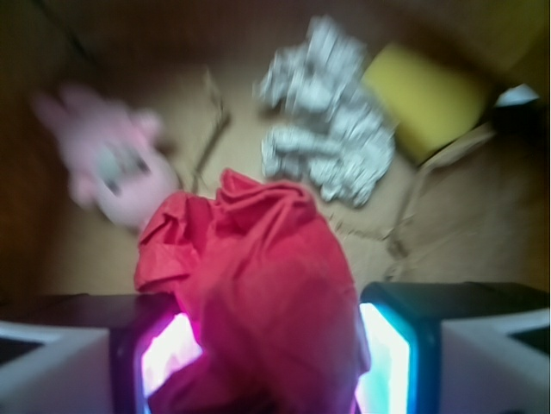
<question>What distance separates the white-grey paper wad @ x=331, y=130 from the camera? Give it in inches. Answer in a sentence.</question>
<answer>It's 4.9 in away.</answer>
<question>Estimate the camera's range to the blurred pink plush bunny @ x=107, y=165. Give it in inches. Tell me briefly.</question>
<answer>Maybe 4.5 in.</answer>
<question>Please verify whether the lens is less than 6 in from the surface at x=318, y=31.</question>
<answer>Yes.</answer>
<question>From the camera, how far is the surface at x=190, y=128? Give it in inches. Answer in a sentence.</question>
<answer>It's roughly 6.0 in from the lens.</answer>
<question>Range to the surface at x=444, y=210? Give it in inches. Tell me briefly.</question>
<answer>Somewhere near 5.3 in.</answer>
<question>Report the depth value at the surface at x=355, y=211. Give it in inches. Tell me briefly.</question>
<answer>Roughly 5.6 in.</answer>
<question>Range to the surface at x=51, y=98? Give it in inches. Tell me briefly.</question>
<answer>About 5.1 in from the camera.</answer>
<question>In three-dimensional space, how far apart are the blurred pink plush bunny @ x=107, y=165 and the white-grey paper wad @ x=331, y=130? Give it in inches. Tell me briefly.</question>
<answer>Best guess: 3.8 in.</answer>
